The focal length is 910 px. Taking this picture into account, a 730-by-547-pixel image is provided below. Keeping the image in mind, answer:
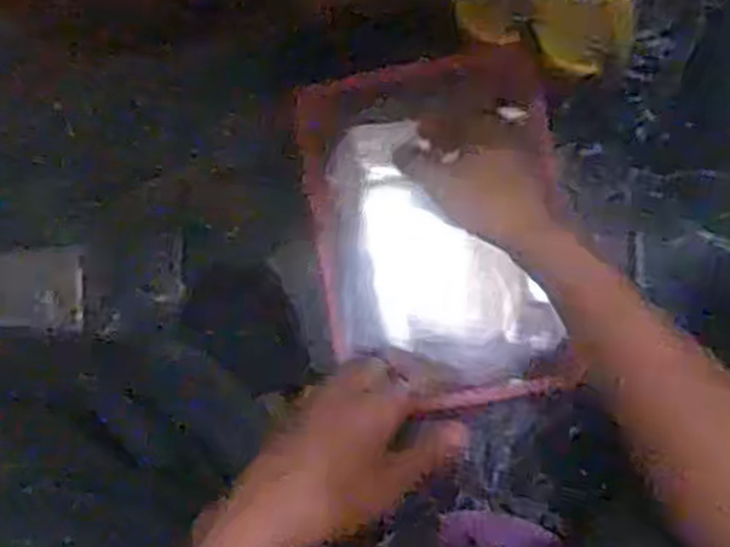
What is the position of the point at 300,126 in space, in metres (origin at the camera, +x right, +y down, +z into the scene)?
(-0.051, -0.117, 0.727)

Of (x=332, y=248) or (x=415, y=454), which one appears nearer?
(x=415, y=454)

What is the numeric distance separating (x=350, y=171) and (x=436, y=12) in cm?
14.3

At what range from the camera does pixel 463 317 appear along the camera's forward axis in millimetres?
725

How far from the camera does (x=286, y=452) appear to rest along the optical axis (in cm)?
43.3

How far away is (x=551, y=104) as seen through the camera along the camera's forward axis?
0.739 meters

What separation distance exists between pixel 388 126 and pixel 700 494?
388mm

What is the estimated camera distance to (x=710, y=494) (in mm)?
449

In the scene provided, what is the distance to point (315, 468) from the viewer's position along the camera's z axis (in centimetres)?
42.4

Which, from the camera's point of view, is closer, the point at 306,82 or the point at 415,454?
the point at 415,454

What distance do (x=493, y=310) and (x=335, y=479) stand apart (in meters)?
0.329

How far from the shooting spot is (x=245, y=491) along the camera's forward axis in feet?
1.383

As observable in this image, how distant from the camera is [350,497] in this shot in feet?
1.414

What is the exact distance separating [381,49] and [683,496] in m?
0.422

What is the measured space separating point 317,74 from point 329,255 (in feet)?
0.474

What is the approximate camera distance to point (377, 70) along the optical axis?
2.402 ft

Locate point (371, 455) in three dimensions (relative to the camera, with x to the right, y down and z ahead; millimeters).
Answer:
(3, 88, 439)

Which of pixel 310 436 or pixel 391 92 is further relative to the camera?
pixel 391 92

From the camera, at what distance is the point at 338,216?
2.411ft

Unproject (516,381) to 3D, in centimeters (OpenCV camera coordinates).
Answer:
(12.0, 8.6, 72.4)

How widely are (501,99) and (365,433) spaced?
391mm
